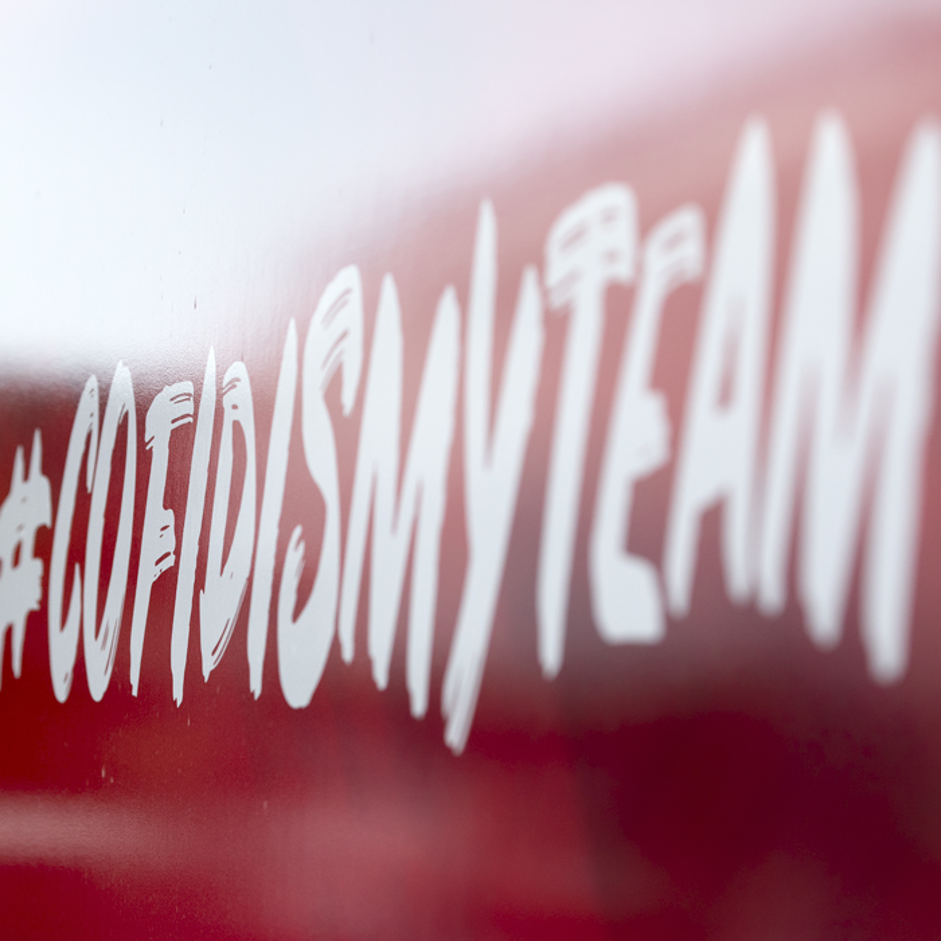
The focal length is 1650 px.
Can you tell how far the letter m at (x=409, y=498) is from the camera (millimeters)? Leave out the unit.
438
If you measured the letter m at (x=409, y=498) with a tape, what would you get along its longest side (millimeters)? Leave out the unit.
110
